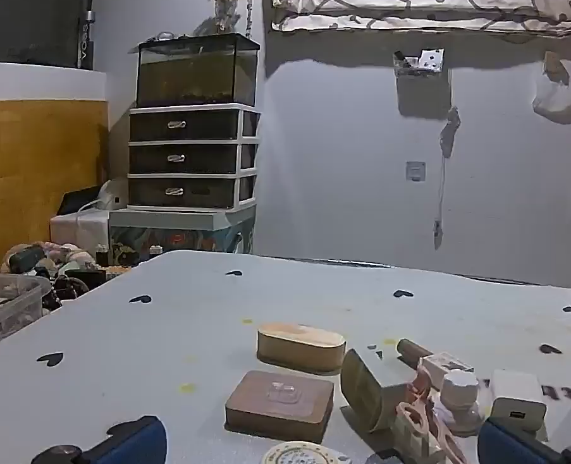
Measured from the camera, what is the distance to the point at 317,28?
4.128 feet

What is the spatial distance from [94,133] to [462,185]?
3.788 feet

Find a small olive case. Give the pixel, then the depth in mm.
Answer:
[368, 397], 320 mm

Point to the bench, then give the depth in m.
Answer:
(7, 394), 0.350 m

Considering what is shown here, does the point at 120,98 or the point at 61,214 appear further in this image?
the point at 120,98

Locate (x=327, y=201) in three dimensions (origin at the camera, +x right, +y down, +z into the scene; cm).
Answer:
(12.3, -8.9, 139.0)

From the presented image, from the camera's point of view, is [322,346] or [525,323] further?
[525,323]

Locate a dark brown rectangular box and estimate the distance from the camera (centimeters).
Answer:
(279, 403), 33.4 centimeters

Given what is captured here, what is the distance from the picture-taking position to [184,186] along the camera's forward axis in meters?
1.244

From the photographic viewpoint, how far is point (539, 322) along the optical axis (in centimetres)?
53.8

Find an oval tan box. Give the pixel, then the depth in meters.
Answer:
(301, 346), 0.420 meters

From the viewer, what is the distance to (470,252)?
1.292m

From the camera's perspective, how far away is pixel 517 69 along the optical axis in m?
1.162

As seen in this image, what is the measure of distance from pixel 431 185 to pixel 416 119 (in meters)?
0.193

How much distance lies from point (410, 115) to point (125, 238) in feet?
2.786

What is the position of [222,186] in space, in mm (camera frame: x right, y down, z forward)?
(-163, -120, 1227)

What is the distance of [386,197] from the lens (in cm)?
134.1

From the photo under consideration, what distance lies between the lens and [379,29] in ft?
3.978

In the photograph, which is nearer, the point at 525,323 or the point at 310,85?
the point at 525,323

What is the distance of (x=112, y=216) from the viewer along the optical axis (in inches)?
48.75

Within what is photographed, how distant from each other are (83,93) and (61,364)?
4.022 ft

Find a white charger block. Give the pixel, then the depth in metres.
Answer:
(518, 391), 0.325 metres
